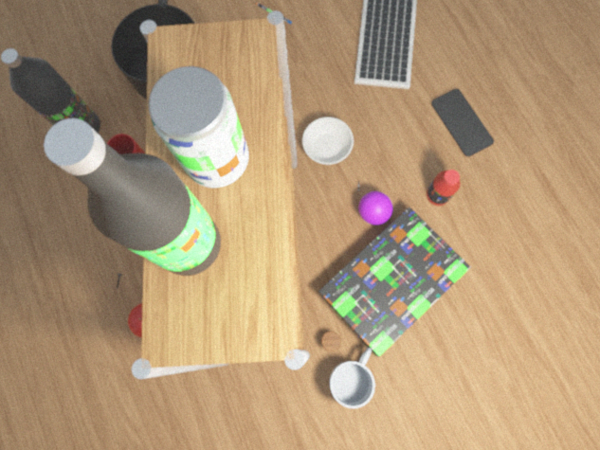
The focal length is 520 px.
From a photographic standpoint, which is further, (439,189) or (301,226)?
(301,226)

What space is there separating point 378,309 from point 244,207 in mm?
546

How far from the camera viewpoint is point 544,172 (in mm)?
1179

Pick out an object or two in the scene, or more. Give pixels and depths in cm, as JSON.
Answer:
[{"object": "ball", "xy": [375, 207], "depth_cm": 109.7}, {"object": "bottle", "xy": [136, 200], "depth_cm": 37.6}, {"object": "box", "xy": [393, 281], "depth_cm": 107.8}, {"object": "jar", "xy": [199, 125], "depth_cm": 47.0}]

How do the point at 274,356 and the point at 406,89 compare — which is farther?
the point at 406,89

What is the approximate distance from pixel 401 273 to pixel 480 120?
41.9cm

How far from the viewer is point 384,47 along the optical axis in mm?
1246

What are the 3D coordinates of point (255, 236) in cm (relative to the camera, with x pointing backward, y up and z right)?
(-59.8, -1.3, -5.1)

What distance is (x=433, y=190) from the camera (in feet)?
3.643

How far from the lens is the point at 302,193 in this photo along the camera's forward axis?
3.882 ft

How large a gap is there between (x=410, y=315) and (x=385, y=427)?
23.0 cm

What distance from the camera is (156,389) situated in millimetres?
1093

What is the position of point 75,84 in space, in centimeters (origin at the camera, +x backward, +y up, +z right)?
(-126.5, 34.5, -55.3)

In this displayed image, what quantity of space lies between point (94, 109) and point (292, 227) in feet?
2.208

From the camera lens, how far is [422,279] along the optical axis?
107.7cm

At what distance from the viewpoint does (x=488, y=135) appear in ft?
3.921

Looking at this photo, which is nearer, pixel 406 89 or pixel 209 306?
pixel 209 306

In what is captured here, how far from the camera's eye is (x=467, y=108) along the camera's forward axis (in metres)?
1.212
